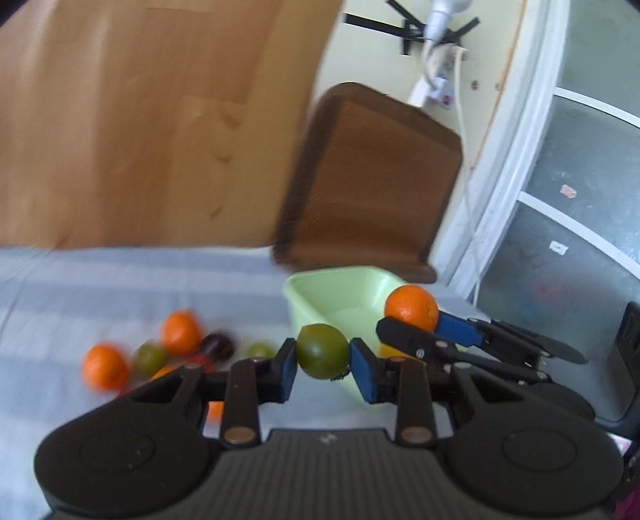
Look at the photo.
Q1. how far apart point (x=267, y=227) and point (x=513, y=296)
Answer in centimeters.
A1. 52.5 cm

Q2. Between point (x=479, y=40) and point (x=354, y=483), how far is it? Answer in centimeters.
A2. 73.4 cm

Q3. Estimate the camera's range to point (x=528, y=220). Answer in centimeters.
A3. 52.0 cm

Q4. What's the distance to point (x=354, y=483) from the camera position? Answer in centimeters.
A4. 4.4 cm

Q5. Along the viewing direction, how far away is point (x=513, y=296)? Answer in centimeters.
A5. 55.1 cm

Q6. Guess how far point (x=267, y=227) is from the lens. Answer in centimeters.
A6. 47.4 cm

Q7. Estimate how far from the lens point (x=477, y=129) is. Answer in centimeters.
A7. 56.9 cm

